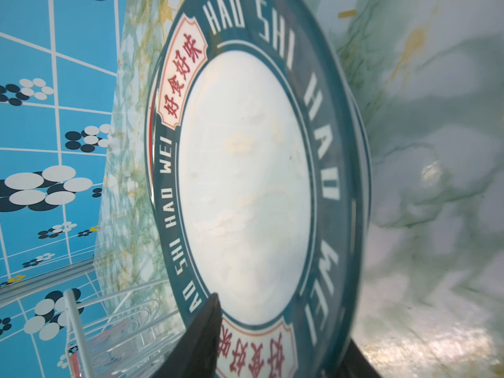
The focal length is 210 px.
**Question:** How much reach is still needed along the approach axis to get level with the top plate located at (246, 183)?
**Answer:** 2.5 inches

**Question:** What direction, left or right, puts the gripper in line with the top plate located at (246, 183)?
**Answer:** left

**Question:** What's the tool-frame vertical offset between the gripper's line and the top plate located at (246, 183)?
**Answer:** up by 1.0 inches

